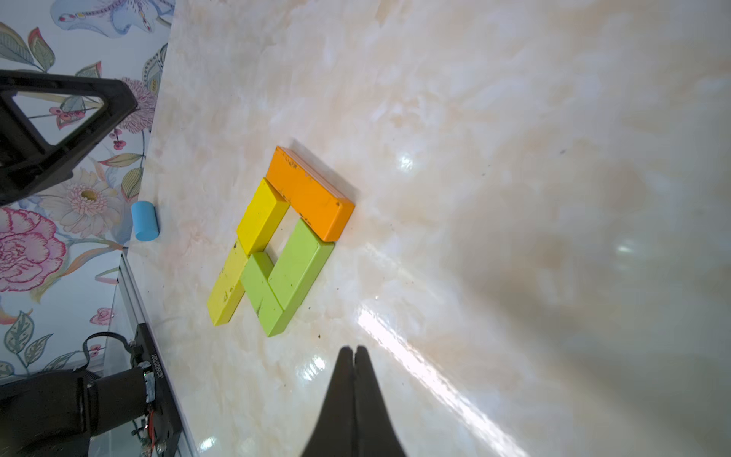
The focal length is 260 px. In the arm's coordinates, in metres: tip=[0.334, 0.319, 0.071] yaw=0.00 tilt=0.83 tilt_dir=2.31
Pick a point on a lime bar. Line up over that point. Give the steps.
Lime bar: pixel (263, 295)
Where the gripper would land: (421, 330)
Gap right in the picture ≈ -0.128 m
Gap up in the picture ≈ 0.007 m
Picture right, in the arm's axes = (cos(yaw), sin(yaw)) = (cos(0.00), sin(0.00)) = (1.000, 0.000)
Picture up, in the arm's axes = (-sin(yaw), cos(yaw)) = (0.000, 1.000)
Move = gap right · picture right + gap up · picture up = -0.128 · (1.000, 0.000) + 0.007 · (0.000, 1.000) = (-0.128, 0.007) m
New position = tip + move = (0.334, 0.319) + (-0.128, 0.007) = (0.206, 0.326) m
Distance to move = √((-0.128)² + 0.007²) = 0.128 m
Lined up already (within 0.02 m)? 0.128 ≥ 0.02, so no
